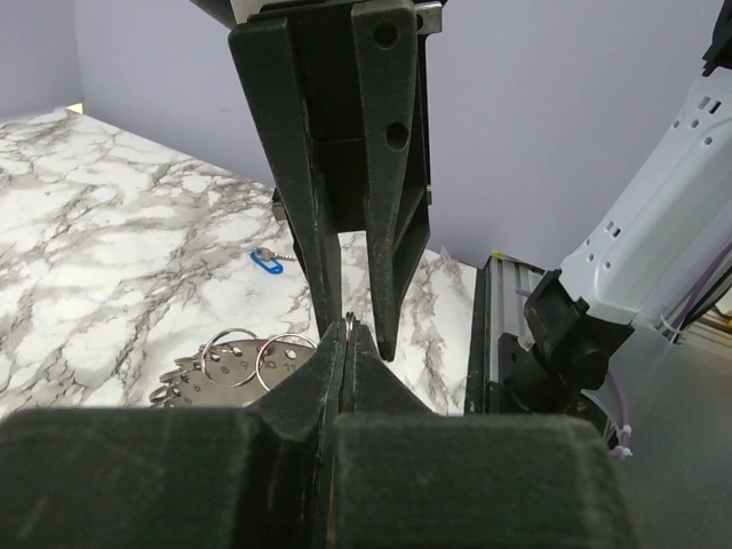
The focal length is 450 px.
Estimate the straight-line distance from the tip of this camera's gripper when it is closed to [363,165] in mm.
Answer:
81

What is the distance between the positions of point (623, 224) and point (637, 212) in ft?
0.047

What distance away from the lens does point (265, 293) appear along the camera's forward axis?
504mm

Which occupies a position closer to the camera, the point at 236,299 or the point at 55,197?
the point at 236,299

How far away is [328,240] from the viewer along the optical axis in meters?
0.180

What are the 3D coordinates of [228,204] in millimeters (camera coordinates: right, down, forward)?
(-198, -107, 629)

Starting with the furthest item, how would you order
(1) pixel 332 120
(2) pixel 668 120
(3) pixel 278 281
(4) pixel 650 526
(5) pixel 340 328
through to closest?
(2) pixel 668 120 > (3) pixel 278 281 > (4) pixel 650 526 > (1) pixel 332 120 > (5) pixel 340 328

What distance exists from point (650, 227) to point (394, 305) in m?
0.275

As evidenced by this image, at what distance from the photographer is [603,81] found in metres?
0.575

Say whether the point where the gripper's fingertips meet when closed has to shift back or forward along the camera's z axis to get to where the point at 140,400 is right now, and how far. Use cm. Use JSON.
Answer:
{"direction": "forward", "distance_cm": 20.7}

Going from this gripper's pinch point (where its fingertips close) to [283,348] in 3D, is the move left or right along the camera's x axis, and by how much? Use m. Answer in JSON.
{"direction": "left", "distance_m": 0.079}

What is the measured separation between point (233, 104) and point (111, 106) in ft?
0.766

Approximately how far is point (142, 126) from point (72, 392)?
22.39 inches

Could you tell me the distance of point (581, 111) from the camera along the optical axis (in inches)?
23.59

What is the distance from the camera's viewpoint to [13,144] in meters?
0.592

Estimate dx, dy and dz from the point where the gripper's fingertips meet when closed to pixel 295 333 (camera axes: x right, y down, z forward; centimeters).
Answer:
(-7.0, 3.7, 31.8)

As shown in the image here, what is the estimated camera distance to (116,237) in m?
0.505

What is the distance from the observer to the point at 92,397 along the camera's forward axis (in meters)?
0.346

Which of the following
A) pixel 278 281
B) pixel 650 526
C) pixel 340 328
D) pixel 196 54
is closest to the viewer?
pixel 340 328

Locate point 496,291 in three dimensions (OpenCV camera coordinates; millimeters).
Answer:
(188, 16, 657)

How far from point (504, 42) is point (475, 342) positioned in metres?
0.388

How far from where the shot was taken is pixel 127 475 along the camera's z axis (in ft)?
0.101

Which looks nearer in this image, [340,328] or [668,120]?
[340,328]

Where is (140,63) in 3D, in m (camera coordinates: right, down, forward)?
(-0.365, -0.345, 0.706)

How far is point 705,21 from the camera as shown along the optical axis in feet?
1.710

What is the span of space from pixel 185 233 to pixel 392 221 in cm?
45.4

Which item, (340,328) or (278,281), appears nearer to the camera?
(340,328)
